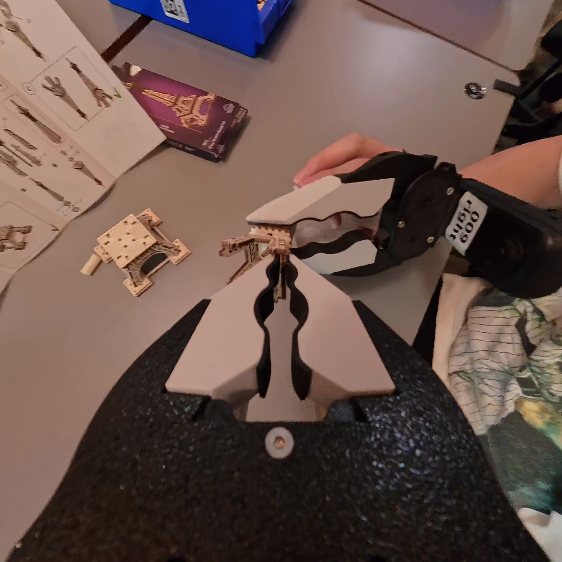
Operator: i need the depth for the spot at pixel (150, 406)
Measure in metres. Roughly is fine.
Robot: 0.06
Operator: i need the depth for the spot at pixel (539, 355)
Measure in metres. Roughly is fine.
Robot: 0.24
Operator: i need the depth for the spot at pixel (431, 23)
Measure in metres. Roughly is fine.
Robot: 0.42
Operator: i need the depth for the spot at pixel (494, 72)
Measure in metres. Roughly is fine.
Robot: 0.40
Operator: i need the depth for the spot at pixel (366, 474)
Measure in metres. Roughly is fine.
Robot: 0.05
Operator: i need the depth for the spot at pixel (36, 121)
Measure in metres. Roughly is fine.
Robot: 0.25
